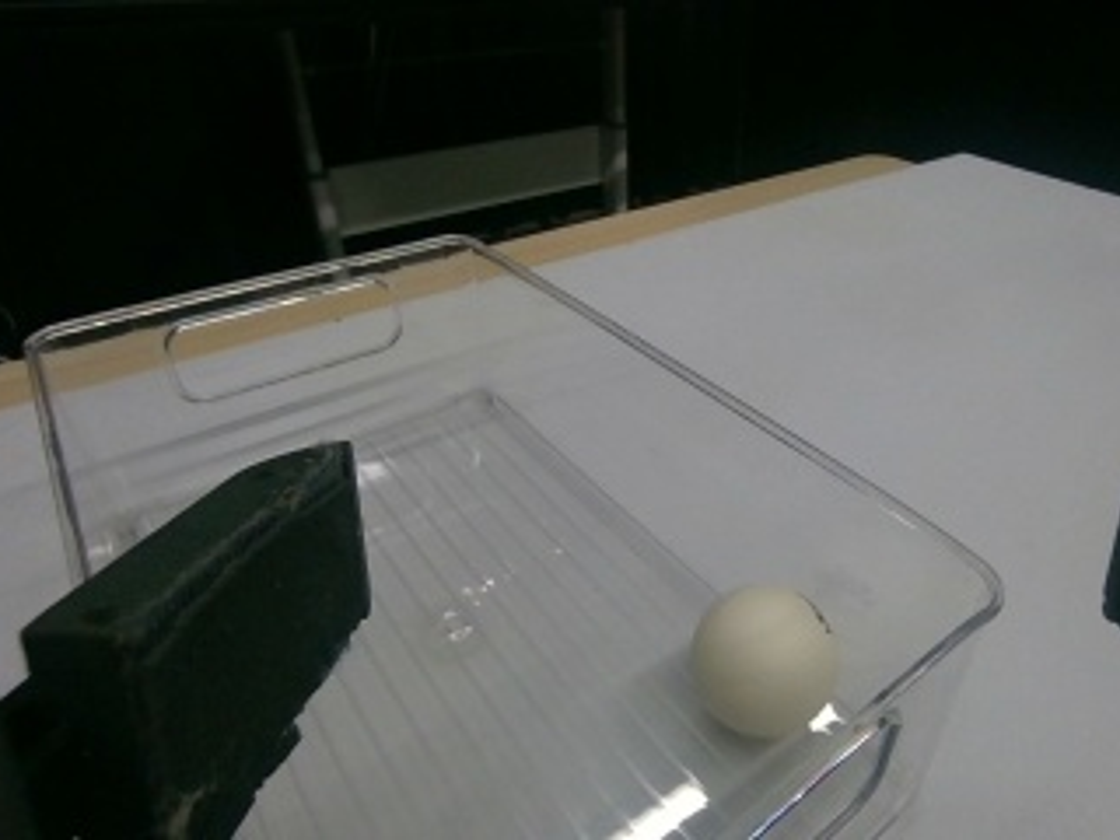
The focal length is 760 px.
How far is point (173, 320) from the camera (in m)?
0.27
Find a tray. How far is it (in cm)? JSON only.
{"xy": [589, 491], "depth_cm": 31.1}
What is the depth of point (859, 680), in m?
0.23
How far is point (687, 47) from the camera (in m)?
2.42
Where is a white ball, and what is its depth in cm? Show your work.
Location: (764, 652)
Edge pixels: (763, 586), (763, 736)
Span in pixels = 736 - 586 = 150 px
Real span ~ 3.9 cm
Distance from the camera = focal length * real span / span in pixels = 760 * 3.9 / 150 = 19.8 cm
